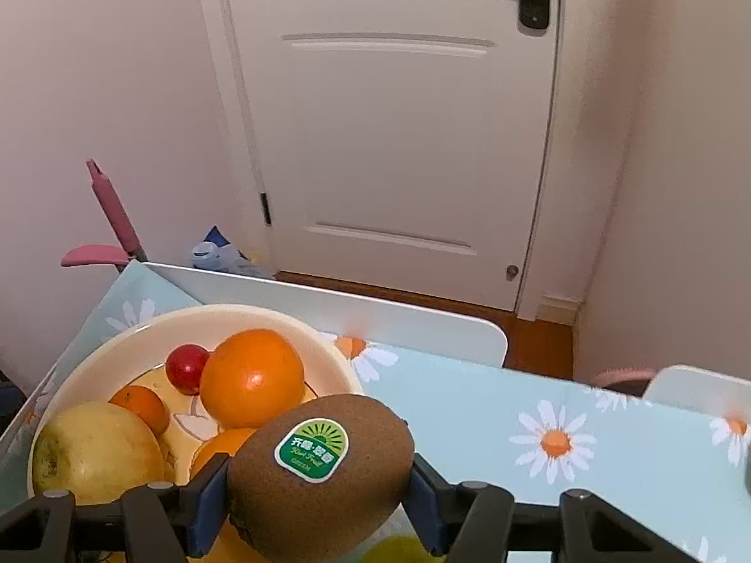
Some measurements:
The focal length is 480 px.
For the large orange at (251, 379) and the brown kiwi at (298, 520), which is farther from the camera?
The large orange.
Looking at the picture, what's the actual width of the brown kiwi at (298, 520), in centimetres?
Around 6 centimetres.
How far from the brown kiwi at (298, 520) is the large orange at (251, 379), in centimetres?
Around 14 centimetres.
